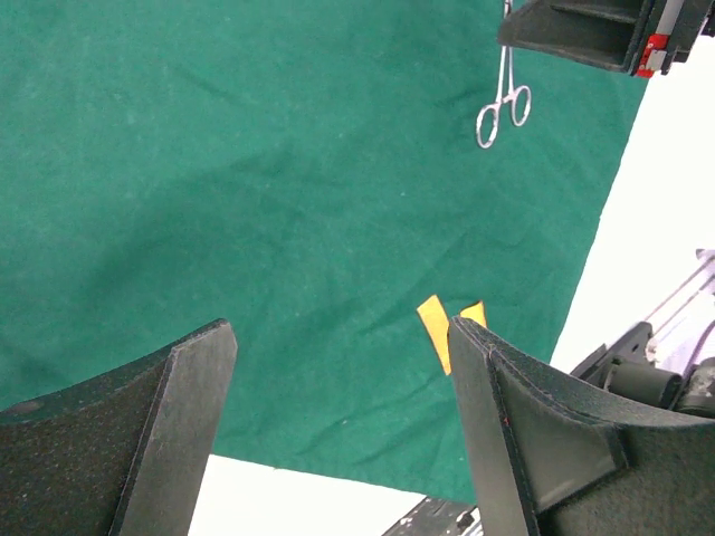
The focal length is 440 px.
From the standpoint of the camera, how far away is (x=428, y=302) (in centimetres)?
31.8

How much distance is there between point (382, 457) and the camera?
0.307m

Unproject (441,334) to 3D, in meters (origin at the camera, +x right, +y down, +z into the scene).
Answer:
(0.060, 0.045, 0.328)

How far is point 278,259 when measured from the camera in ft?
0.818

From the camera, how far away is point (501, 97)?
339mm

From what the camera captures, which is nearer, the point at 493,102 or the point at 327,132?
the point at 327,132

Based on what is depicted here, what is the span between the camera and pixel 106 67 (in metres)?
0.194

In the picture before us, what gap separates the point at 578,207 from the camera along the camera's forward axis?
0.414 meters

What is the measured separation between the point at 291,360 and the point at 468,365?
0.511ft

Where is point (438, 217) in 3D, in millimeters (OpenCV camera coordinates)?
(55, -41, 315)

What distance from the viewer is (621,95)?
0.439 meters

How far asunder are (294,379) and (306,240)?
83mm

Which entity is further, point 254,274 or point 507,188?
point 507,188

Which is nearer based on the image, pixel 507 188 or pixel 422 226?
pixel 422 226

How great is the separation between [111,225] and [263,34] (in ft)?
0.416

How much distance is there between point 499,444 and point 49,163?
20.5 cm

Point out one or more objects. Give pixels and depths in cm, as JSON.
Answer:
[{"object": "forceps", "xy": [503, 98], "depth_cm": 34.1}]

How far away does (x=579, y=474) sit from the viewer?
6.3 centimetres
